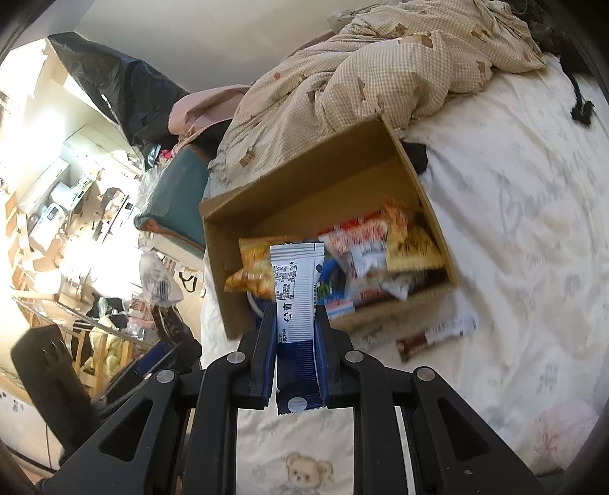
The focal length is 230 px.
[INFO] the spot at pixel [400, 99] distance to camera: 31 centimeters
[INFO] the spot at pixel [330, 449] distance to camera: 21 centimeters
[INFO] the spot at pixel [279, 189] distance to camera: 31 centimeters
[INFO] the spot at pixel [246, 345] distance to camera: 9 centimeters
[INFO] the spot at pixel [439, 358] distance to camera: 20 centimeters
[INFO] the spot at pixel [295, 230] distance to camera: 36 centimeters
